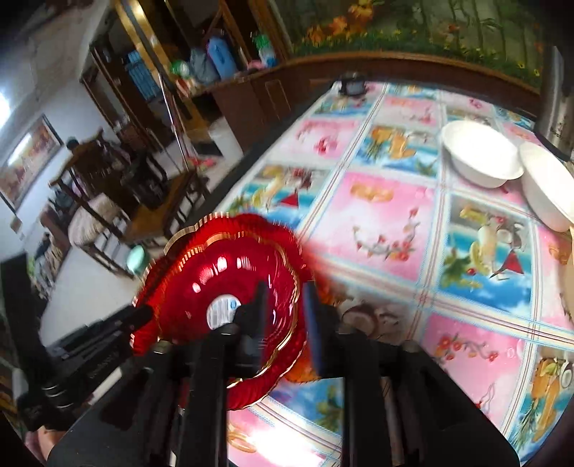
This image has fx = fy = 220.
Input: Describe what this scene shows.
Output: A table is covered with a colourful patterned cloth, with shiny red dishes near the gripper and white bowls farther back. Black gripper parts reach in from the bottom of the view. The room around it looks tilted, with wooden furniture and a framed picture on the wall.
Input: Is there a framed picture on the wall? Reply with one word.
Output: Yes
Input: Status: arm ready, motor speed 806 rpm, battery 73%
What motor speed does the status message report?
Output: 806 rpm
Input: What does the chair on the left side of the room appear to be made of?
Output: The chair appears to be made of dark wood.
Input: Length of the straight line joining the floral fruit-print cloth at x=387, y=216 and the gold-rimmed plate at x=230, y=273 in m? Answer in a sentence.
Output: It's about 0.180 m.
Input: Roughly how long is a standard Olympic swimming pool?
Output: 50 metres
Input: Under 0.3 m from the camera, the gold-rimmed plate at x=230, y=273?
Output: Yes
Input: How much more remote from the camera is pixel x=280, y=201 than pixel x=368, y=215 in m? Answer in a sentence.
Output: Pixel x=280, y=201 is farther by 0.056 m.
